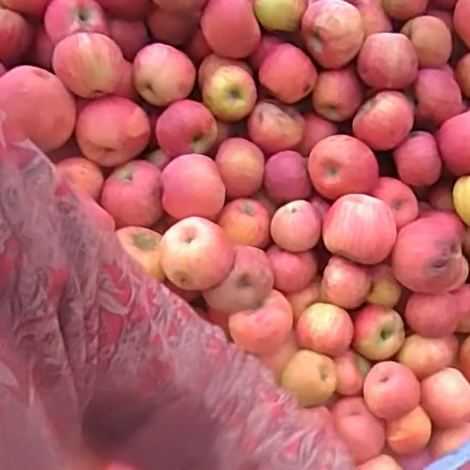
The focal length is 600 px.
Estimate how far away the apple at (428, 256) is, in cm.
75.6
